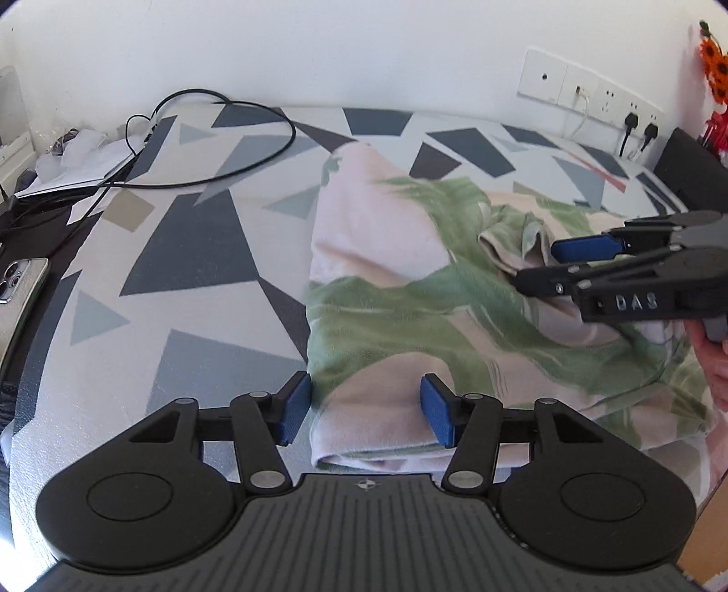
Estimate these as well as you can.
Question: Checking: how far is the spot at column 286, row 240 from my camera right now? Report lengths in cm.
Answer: 25.9 cm

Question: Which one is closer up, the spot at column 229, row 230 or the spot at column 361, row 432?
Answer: The spot at column 361, row 432

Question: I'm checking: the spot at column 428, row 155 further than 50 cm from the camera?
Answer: No

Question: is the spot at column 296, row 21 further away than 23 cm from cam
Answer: Yes

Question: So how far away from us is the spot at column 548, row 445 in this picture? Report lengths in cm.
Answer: 6.8 cm

